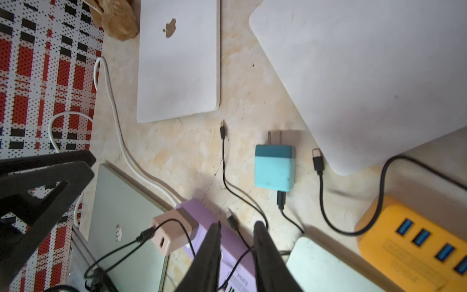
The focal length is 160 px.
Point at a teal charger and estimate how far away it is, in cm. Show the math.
Pixel: (275, 166)
Edges: (255, 168), (295, 168)
Apparent size = 295 - 255 = 40 px
Physical size ≈ 4.3 cm
Distance = focal length * physical size / apparent size = 160 * 4.3 / 40 = 17.2 cm
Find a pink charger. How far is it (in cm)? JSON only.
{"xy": [172, 230], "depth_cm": 19.1}
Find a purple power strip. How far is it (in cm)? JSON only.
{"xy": [202, 214], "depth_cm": 23.3}
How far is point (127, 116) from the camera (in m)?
0.396
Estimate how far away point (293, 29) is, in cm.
18.5
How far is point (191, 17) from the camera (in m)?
0.274
